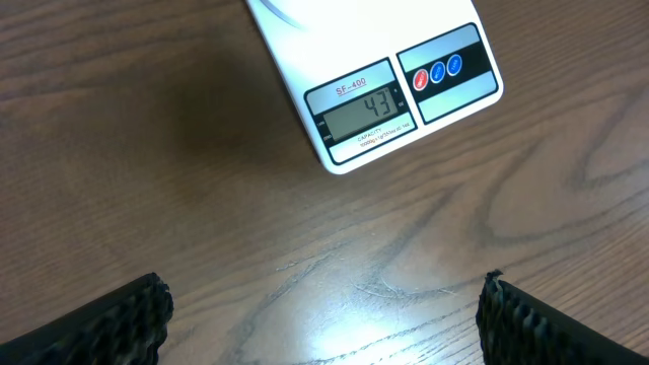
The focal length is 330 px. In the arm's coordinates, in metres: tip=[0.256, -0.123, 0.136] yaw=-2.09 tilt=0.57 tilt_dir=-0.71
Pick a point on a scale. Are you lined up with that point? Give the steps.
Scale: pixel (386, 62)
Where the gripper would land: (301, 249)
Offset right in the image ≈ 0.058 m
Offset up in the image ≈ 0.133 m
Image right, in the arm's axes = (cos(yaw), sin(yaw)) = (cos(-2.09), sin(-2.09)) = (-0.496, -0.868)
Image up, in the arm's axes = (-sin(yaw), cos(yaw)) = (0.868, -0.496)
Move = offset right × image right + offset up × image up = 0.058 × (-0.496, -0.868) + 0.133 × (0.868, -0.496) = (0.087, -0.116) m
New position = tip + move = (0.256, -0.123) + (0.087, -0.116) = (0.343, -0.239) m
Distance to move = √(0.087² + (-0.116)²) = 0.145 m
Lined up (within 0.02 m)? 0.145 ≥ 0.02, so no
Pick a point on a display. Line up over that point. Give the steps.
Display: pixel (370, 110)
Where the gripper would land: (301, 249)
Offset right in the image ≈ 0.046 m
Offset up in the image ≈ 0.099 m
Image right, in the arm's axes = (cos(yaw), sin(yaw)) = (cos(-2.09), sin(-2.09)) = (-0.496, -0.868)
Image up, in the arm's axes = (-sin(yaw), cos(yaw)) = (0.868, -0.496)
Move = offset right × image right + offset up × image up = 0.046 × (-0.496, -0.868) + 0.099 × (0.868, -0.496) = (0.063, -0.089) m
New position = tip + move = (0.256, -0.123) + (0.063, -0.089) = (0.319, -0.212) m
Distance to move = √(0.063² + (-0.089)²) = 0.109 m
Lined up before the move (within 0.02 m)? 0.109 ≥ 0.02, so no
